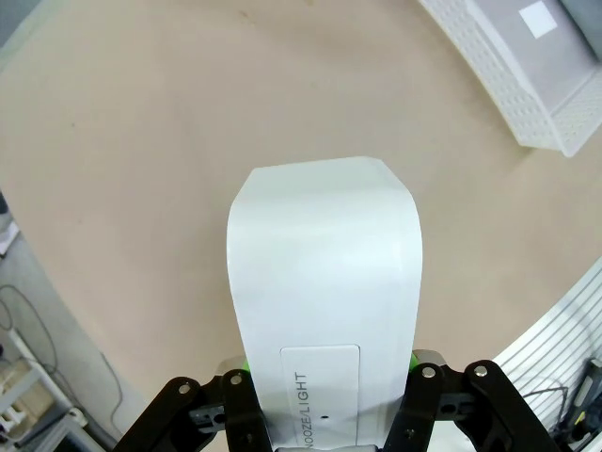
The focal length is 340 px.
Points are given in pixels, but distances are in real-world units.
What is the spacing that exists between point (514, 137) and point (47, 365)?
1865mm

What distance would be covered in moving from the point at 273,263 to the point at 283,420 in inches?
2.22

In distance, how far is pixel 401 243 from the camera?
0.073 meters

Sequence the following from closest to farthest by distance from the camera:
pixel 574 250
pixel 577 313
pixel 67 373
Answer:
pixel 574 250 < pixel 577 313 < pixel 67 373

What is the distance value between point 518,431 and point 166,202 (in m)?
0.294

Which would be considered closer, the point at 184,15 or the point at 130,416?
the point at 184,15

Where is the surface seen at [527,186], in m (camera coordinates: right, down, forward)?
(0.230, -0.045, 0.292)

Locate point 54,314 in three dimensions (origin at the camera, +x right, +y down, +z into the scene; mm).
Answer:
(-1077, 366, 1183)

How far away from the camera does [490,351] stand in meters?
0.319

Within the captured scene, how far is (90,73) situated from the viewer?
26.4 centimetres

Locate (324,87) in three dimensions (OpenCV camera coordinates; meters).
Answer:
(0.021, -0.123, 0.274)

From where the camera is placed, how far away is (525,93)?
21.6 centimetres

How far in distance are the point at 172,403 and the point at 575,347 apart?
717 millimetres

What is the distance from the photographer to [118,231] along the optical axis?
0.289m

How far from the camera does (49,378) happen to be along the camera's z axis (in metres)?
1.226

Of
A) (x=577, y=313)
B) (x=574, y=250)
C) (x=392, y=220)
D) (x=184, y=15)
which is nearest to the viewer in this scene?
(x=392, y=220)

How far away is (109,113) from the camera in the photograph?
10.67 inches

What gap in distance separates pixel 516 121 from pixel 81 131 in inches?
16.22

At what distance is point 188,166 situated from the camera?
282mm

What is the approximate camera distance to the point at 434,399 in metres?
0.085

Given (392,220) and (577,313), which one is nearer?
(392,220)

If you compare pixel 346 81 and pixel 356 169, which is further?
pixel 346 81
